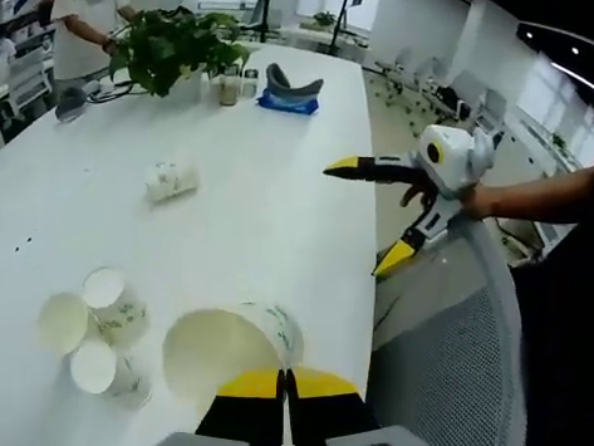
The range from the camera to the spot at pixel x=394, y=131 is 2832 mm.
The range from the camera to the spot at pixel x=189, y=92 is 668 mm.
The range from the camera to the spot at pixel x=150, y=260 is 337 mm.
